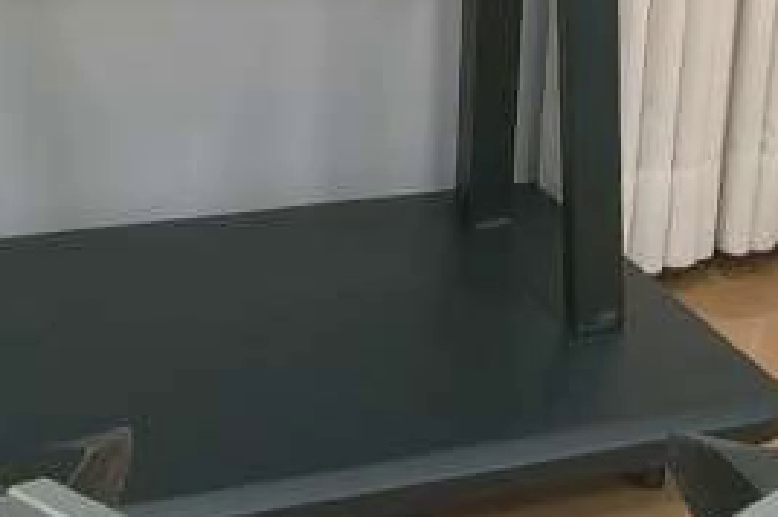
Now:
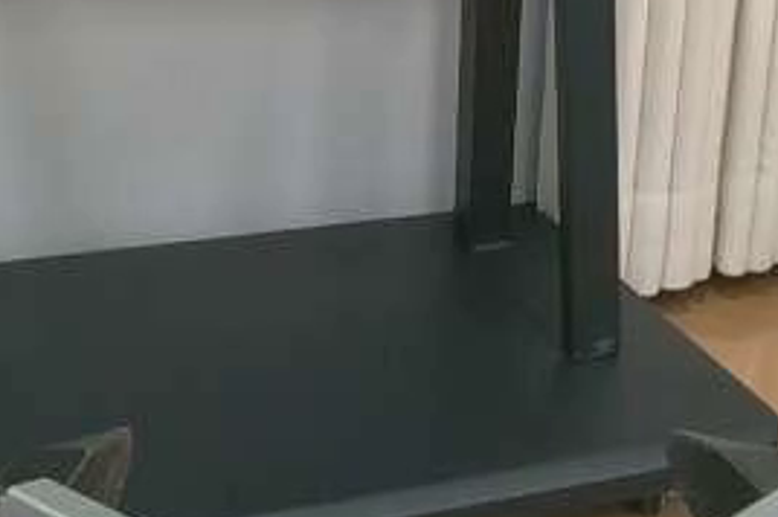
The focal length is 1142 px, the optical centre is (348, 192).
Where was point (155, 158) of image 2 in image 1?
[154, 135]
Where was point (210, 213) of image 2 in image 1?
[209, 192]
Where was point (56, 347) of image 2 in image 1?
[53, 321]
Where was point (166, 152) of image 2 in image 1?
[165, 130]
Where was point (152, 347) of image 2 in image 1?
[150, 321]
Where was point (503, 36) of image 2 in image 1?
[505, 10]
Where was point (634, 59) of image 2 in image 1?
[637, 35]
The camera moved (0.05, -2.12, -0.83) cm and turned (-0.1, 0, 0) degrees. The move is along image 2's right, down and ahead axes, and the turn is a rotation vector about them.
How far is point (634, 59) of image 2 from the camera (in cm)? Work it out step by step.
Match in image 1: (637, 35)
Lens distortion: small
Without the rotation = (637, 35) rotated by (0.1, 0, 0) degrees = (637, 33)
Shift in y = 33 - 59 = -26 px
Pixels from centre = 33 - 192 = -159 px
Depth = (focal length * move down - pixels from centre * move ahead) / shift = (1142 * (-2.12) - (-159) * (-0.83)) / (-26) = (-2421.04 - 131.97) / (-26) = -2553.01 / (-26) = 98.2 cm
